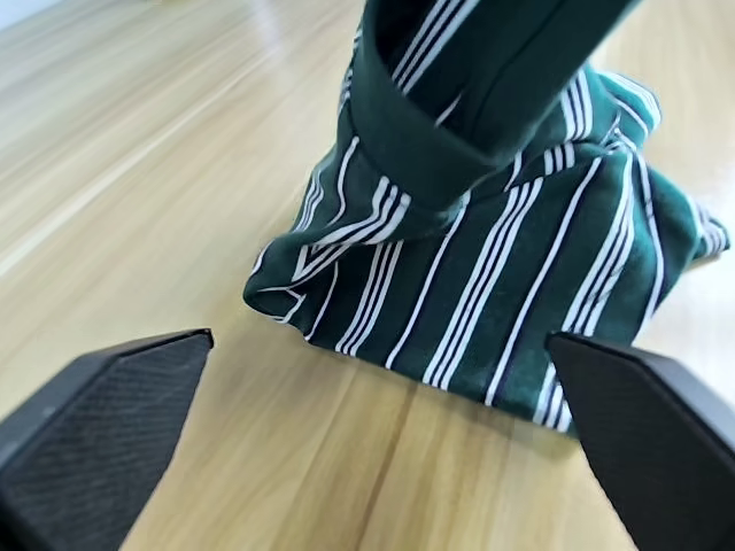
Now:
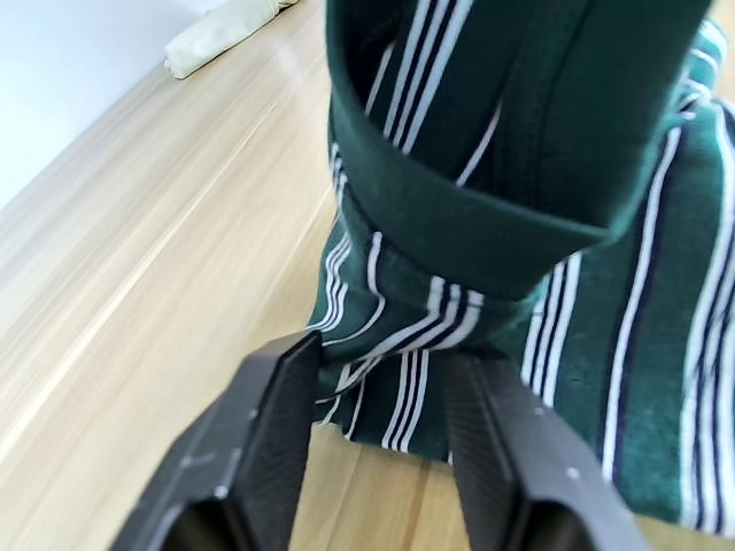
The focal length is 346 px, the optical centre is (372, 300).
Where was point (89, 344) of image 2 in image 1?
[35, 253]
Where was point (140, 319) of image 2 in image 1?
[104, 236]
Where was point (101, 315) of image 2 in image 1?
[50, 225]
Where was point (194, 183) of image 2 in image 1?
[169, 110]
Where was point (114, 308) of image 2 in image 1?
[67, 220]
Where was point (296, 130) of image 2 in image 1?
[292, 86]
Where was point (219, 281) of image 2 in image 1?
[204, 214]
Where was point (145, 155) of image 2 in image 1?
[103, 68]
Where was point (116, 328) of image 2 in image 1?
[72, 242]
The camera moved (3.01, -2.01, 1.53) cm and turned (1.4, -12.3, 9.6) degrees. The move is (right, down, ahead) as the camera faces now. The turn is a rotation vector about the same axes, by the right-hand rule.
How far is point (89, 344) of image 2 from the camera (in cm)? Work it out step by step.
In image 1: (35, 253)
Lens distortion: small
Corrected for the turn = (35, 253) rotated by (-1.4, 12.3, -9.6) degrees = (155, 311)
Shift in x = 155 - 89 = 66 px
Pixels from centre = 155 - 372 = -217 px
Depth = (focal length * move right - pixels from centre * move ahead) / shift = (346 * 3.01 - (-217) * 1.53) / 66 = (1041.46 - (-332.01)) / 66 = 1373.47 / 66 = 20.8 cm
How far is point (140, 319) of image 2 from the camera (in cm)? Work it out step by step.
In image 1: (104, 236)
Lens distortion: small
Corrected for the turn = (104, 236) rotated by (-1.4, 12.3, -9.6) degrees = (202, 286)
Shift in x = 202 - 140 = 62 px
Pixels from centre = 202 - 372 = -170 px
Depth = (focal length * move right - pixels from centre * move ahead) / shift = (346 * 3.01 - (-170) * 1.53) / 62 = (1041.46 - (-260.1)) / 62 = 1301.56 / 62 = 21.0 cm
